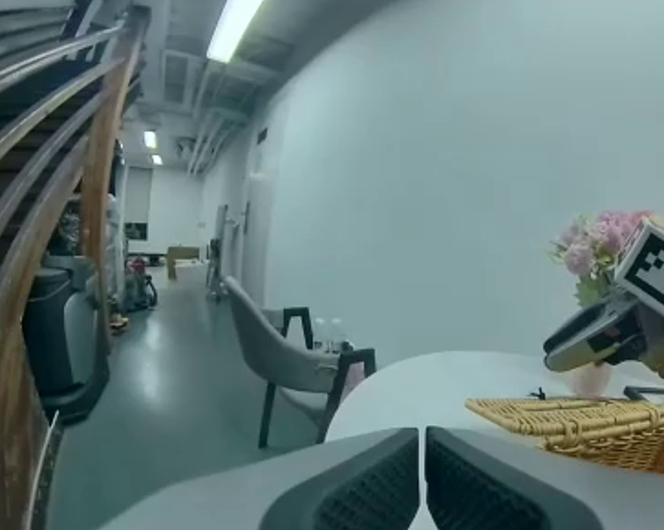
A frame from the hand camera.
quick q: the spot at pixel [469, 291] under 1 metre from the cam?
yes
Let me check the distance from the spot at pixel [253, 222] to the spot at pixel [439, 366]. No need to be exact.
approximately 2.74 metres
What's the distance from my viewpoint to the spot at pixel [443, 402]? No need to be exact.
approximately 0.32 metres
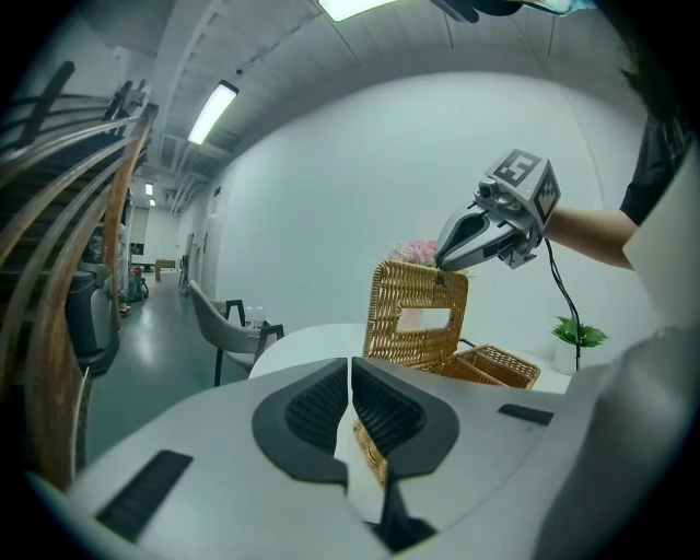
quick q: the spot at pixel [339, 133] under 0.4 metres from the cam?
no
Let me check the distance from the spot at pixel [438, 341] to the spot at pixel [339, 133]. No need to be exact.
approximately 1.23 metres
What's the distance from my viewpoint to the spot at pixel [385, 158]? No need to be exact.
approximately 0.72 metres
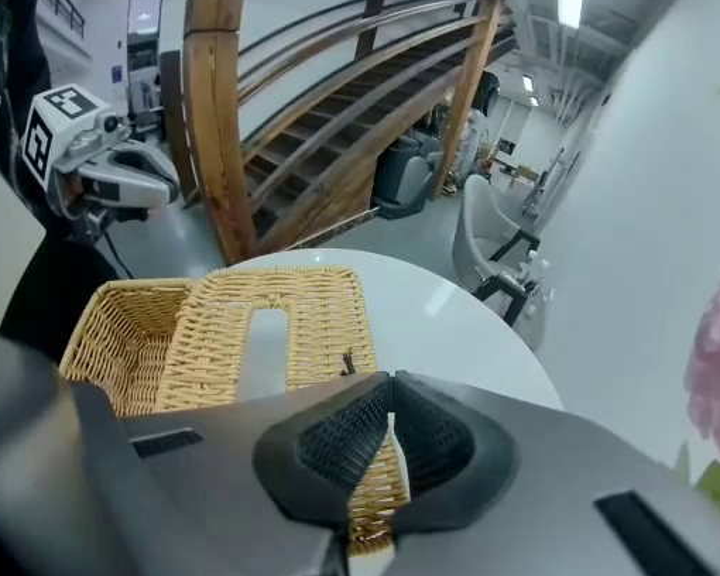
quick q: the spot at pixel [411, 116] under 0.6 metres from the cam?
no
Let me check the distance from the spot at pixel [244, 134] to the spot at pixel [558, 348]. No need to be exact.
approximately 2.68 metres
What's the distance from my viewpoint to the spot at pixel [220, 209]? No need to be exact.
approximately 0.72 metres
